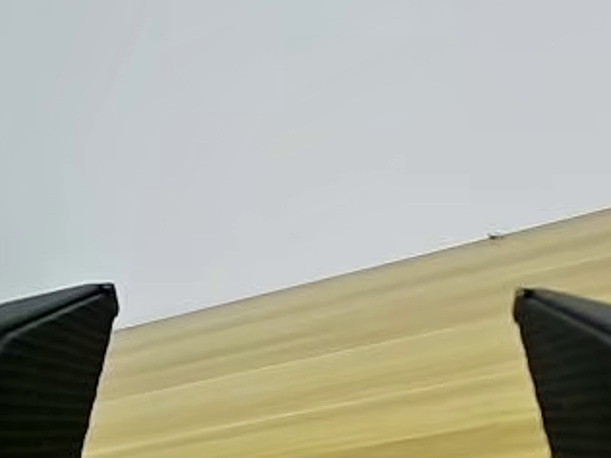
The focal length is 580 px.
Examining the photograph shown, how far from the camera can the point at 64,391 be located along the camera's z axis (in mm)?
80

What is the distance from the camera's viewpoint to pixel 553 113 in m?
0.719

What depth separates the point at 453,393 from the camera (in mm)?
368

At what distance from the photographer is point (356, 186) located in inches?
30.42

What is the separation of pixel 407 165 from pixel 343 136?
91 mm

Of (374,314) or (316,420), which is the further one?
(374,314)

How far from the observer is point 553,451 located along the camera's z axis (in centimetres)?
8.8

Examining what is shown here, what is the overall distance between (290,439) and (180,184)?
0.511 meters

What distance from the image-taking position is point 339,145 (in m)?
0.765

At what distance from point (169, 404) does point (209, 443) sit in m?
0.099

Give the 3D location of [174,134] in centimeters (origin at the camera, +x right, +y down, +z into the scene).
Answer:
(-17.8, -12.8, 79.2)

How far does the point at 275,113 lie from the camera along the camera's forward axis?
767 millimetres

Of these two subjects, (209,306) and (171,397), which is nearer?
(171,397)

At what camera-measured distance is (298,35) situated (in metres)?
0.741

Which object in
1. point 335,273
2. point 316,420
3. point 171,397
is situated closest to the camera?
point 316,420

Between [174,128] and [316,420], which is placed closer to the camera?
[316,420]

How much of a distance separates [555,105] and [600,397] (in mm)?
716

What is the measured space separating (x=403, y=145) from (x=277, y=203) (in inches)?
7.20

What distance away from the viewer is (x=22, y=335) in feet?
0.224

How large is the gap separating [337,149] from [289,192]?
0.086 m

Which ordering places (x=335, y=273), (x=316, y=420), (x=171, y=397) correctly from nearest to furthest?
1. (x=316, y=420)
2. (x=171, y=397)
3. (x=335, y=273)

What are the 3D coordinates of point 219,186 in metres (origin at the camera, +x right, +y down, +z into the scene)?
(-0.118, -0.058, 0.800)

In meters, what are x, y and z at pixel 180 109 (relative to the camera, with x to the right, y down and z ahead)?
(-0.167, -0.160, 0.783)
